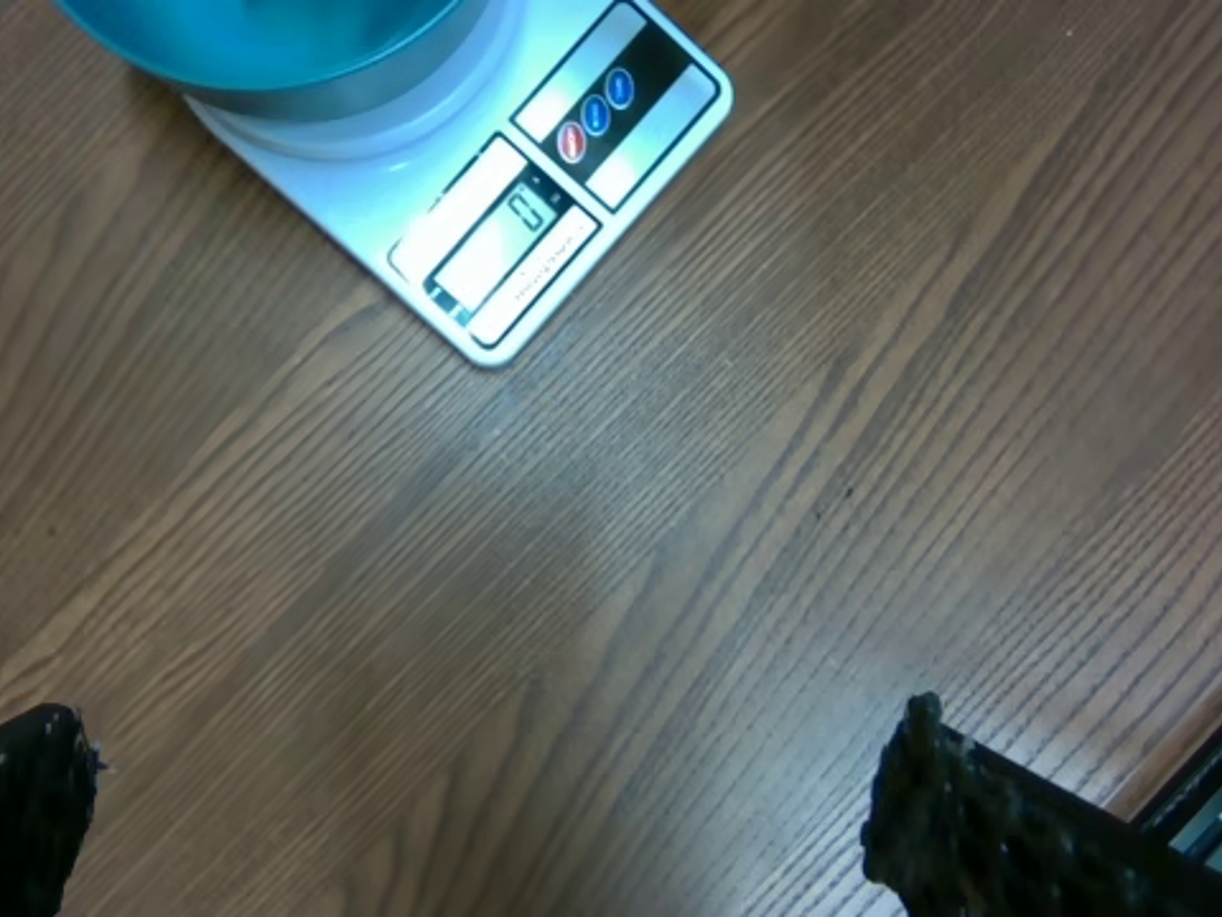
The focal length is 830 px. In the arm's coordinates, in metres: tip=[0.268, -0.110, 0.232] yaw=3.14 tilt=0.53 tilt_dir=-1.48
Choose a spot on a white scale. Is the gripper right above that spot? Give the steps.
White scale: pixel (482, 182)
Where the gripper would land: (522, 588)
Offset right in the image: about -0.016 m
Offset up in the image: about 0.160 m
Image right, in the arm's axes = (cos(yaw), sin(yaw)) = (cos(3.14), sin(3.14)) = (-1.000, 0.002)
Image up, in the arm's axes = (-sin(yaw), cos(yaw)) = (-0.002, -1.000)
Move = offset right * image right + offset up * image up = -0.016 * (-1.000, 0.002) + 0.160 * (-0.002, -1.000) = (0.016, -0.160) m
Goal = tip + move = (0.268, -0.110) + (0.016, -0.160) = (0.284, -0.270) m
Length of the move = sqrt(0.016^2 + (-0.160)^2) = 0.161 m
Lined up (within 0.02 m)? 0.161 >= 0.02, so no
